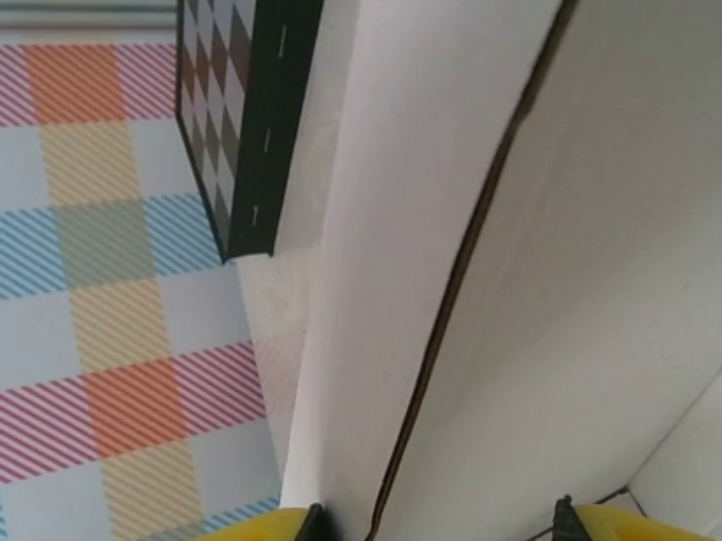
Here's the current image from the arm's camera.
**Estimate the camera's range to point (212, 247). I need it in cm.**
78.7

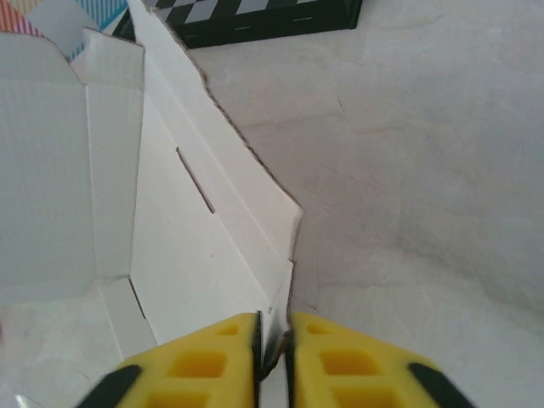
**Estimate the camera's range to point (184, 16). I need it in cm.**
44.2

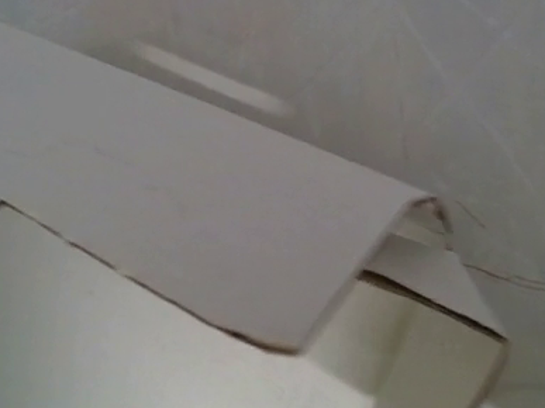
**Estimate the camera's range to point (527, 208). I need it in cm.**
9.5

